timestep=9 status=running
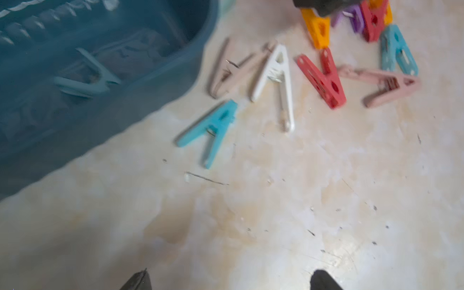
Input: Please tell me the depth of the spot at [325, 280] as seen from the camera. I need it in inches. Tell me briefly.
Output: About 3.3in from the camera.
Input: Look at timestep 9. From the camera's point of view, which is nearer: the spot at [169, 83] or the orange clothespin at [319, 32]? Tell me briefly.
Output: The spot at [169, 83], by the look of it.
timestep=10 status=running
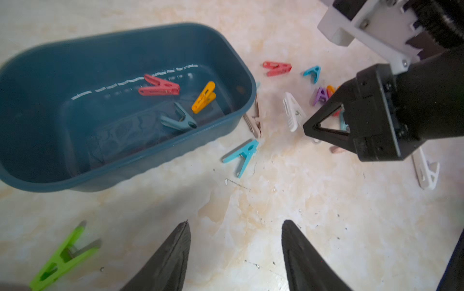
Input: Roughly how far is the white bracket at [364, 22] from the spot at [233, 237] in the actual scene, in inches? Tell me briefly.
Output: Looks like 9.2in.
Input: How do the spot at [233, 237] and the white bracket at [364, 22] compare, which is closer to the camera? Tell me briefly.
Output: The white bracket at [364, 22] is the nearer one.
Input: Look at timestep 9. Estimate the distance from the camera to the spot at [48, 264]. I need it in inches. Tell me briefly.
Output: It's about 5.9in away.
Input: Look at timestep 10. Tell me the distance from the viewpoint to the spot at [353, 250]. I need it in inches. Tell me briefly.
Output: It's roughly 7.9in from the lens.
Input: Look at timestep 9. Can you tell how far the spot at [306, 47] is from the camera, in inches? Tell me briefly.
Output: I'd say 9.5in.
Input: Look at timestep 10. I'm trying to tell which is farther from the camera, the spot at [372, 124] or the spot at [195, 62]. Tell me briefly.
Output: The spot at [195, 62] is further.
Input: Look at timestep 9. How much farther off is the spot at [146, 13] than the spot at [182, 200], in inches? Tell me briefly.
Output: Around 1.6in, I think.
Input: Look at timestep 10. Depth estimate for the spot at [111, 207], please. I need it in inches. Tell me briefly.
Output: About 6.9in.
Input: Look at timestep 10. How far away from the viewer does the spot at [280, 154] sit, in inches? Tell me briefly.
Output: Roughly 9.5in from the viewpoint.
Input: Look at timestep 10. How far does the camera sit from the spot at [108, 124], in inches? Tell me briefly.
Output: It's roughly 8.4in from the lens.
